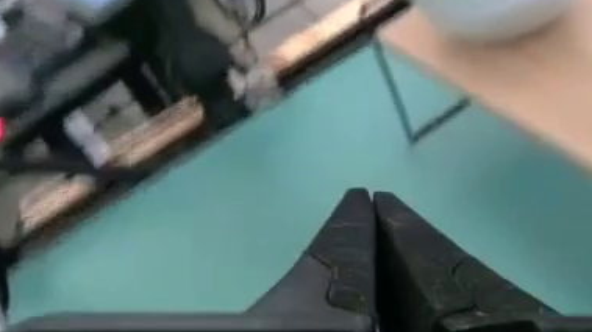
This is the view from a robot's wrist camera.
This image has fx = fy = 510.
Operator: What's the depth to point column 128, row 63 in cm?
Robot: 105.6
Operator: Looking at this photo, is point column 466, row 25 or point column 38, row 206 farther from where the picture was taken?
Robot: point column 38, row 206
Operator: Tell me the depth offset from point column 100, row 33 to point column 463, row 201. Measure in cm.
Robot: -59.1
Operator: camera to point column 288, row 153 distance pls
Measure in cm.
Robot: 67.9
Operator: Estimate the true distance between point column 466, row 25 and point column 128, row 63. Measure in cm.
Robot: 83.7
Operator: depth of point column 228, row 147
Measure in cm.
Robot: 75.0
